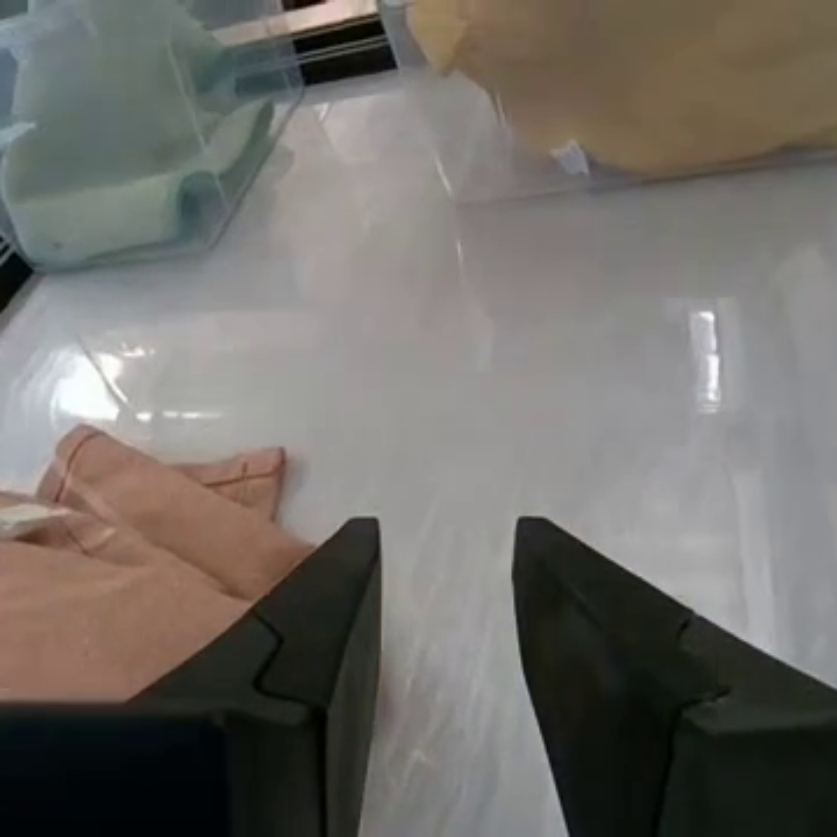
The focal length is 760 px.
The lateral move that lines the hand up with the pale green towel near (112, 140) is 15.9 cm left.
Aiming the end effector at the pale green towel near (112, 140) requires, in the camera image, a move up.
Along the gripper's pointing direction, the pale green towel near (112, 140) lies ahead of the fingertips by 33.6 cm.
